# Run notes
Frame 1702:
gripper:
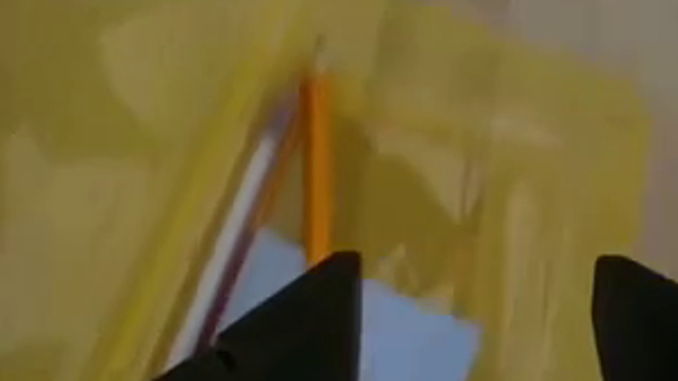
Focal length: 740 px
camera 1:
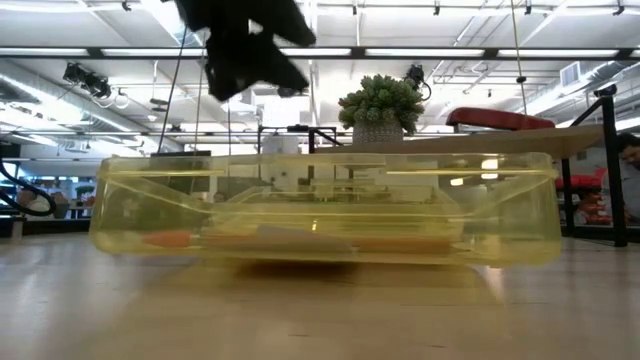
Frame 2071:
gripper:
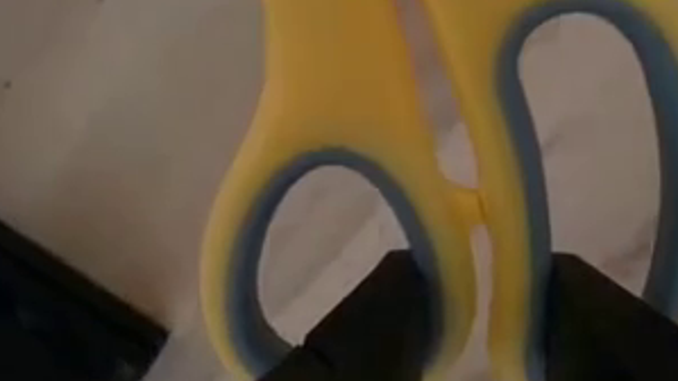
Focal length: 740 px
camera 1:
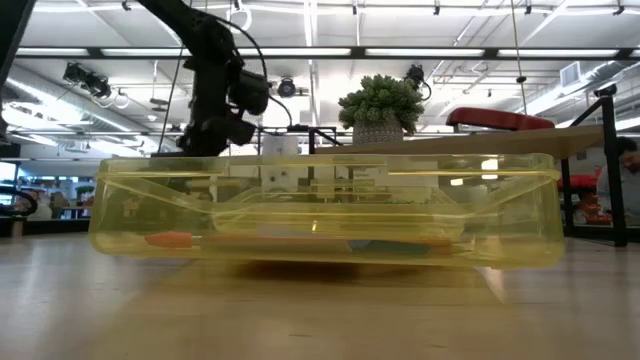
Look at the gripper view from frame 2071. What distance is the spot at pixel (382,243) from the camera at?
19.8 cm, roughly.
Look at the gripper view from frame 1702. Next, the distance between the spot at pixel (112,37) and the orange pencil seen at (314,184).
Straight line: 8.2 cm.
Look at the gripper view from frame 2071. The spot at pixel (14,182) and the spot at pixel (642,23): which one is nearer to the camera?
The spot at pixel (642,23) is in front.
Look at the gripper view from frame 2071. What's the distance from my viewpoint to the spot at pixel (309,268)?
About 20.2 cm from the camera.
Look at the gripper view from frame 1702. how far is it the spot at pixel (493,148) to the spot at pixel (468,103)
I'd say 2.0 cm.
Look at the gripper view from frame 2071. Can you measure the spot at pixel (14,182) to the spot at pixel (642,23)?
That's roughly 16.9 cm.
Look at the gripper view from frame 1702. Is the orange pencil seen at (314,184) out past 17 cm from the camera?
yes
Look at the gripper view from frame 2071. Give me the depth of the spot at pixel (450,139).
About 18.3 cm from the camera.
